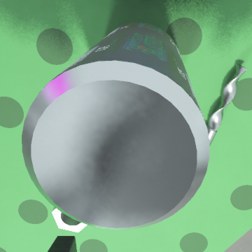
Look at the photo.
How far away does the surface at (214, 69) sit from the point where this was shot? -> about 21.0 centimeters
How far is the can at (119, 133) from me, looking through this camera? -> about 8.7 centimeters
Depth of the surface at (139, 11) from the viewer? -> about 20.2 centimeters
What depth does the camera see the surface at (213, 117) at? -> about 21.6 centimeters
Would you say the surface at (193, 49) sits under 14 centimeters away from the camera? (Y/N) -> N
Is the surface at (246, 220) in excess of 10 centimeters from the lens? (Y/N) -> Y
